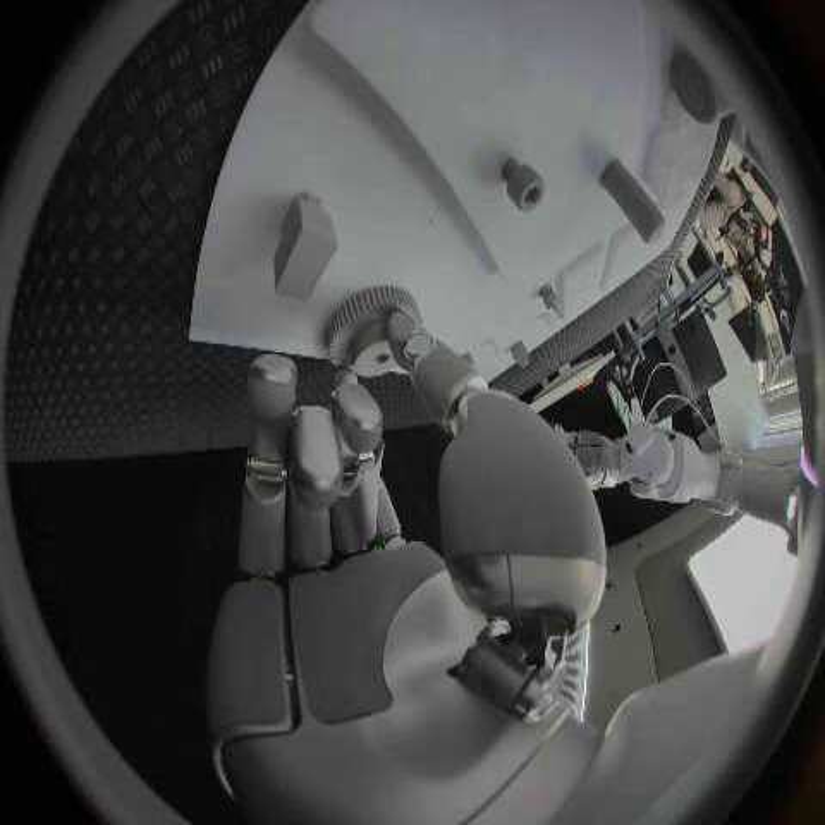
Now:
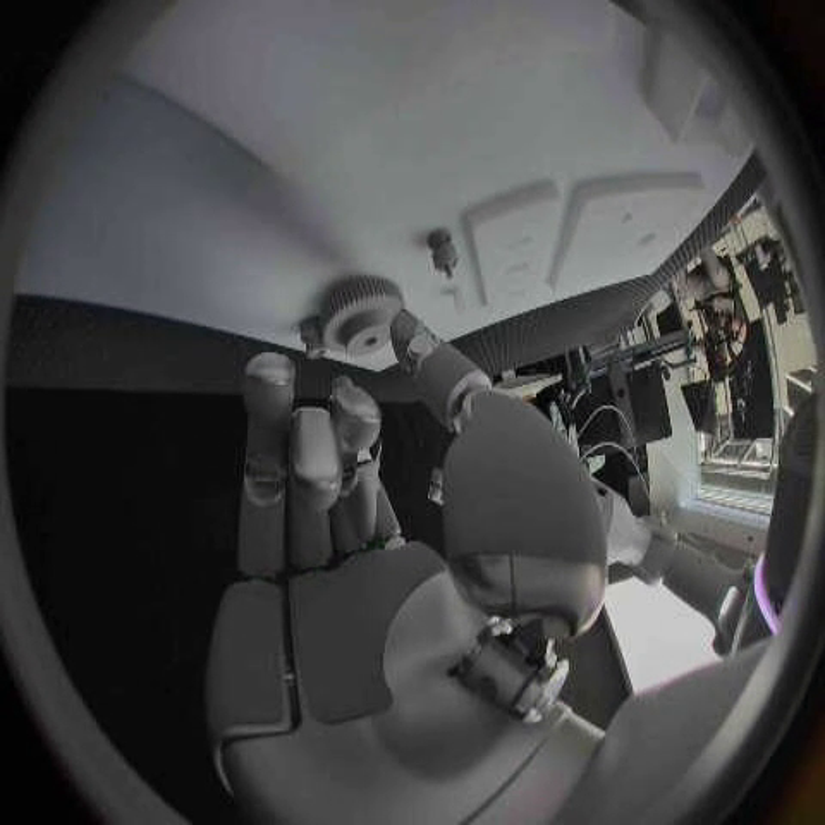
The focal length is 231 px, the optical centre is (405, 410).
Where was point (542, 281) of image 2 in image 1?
[595, 290]
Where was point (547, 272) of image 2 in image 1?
[598, 284]
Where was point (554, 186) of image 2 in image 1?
[600, 243]
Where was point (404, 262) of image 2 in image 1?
[524, 307]
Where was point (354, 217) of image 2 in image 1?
[510, 291]
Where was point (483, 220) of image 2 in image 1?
[568, 276]
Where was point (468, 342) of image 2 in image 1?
[543, 348]
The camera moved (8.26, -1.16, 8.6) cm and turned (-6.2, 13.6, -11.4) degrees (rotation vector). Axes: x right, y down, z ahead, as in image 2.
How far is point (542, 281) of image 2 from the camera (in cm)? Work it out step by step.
Same point in image 1: (595, 290)
Lens distortion: too large to triangulate
Depth by eye ~ 16.7 cm
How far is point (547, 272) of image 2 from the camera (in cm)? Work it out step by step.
Same point in image 1: (598, 284)
Lens distortion: too large to triangulate
Depth by eye ~ 15.5 cm
